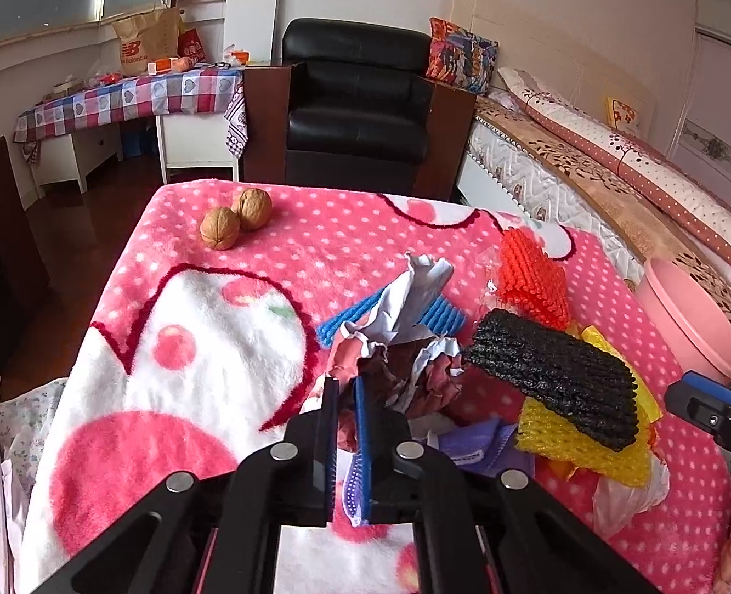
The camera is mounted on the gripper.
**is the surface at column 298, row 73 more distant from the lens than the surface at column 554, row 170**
Yep

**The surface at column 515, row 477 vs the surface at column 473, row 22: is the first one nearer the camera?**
Yep

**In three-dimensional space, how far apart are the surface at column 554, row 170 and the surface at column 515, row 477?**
93.5 cm

